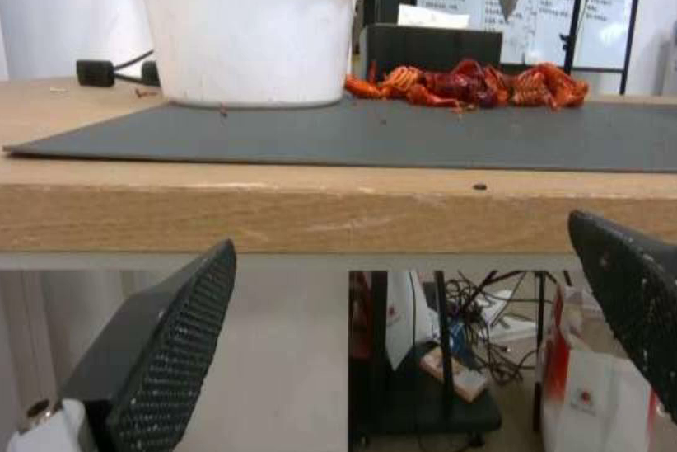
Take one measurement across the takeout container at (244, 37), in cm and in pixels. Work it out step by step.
True size ≈ 18.5 cm
Edge pixels: (150, 23), (348, 53)
Apparent size = √((348 - 150)² + (53 - 23)²) = 200 px
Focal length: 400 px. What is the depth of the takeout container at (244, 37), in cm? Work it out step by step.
Distance from the camera = focal length × true size / apparent size = 400 × 18.5 / 200 = 37.0 cm
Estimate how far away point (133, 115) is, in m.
0.302
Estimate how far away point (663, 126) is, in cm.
36.6
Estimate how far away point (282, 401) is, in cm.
96.3
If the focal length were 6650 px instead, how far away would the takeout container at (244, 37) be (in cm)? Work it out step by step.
Distance from the camera = focal length × true size / apparent size = 6650 × 18.5 / 200 = 615.1 cm
